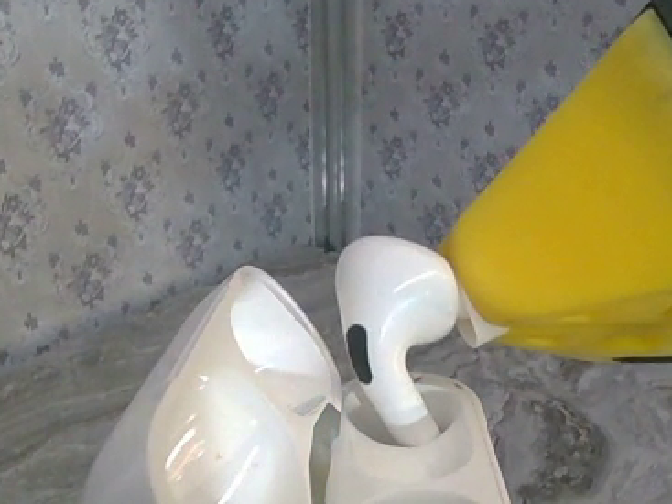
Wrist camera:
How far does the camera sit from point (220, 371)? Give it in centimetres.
6.9 cm
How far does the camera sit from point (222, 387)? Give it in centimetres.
6.7 cm
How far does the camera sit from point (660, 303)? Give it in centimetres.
7.7 cm
